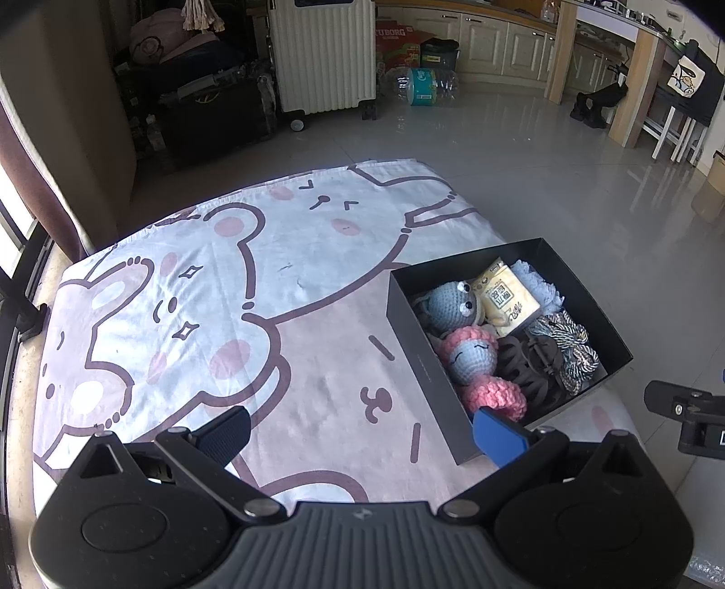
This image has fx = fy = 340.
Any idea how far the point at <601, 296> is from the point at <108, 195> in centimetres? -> 123.7
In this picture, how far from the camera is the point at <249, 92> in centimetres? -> 83.8
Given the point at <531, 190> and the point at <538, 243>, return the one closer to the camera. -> point at <538, 243>
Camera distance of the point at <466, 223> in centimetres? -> 45.6
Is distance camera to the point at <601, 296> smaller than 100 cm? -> Yes.
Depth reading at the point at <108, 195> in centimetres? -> 63.9
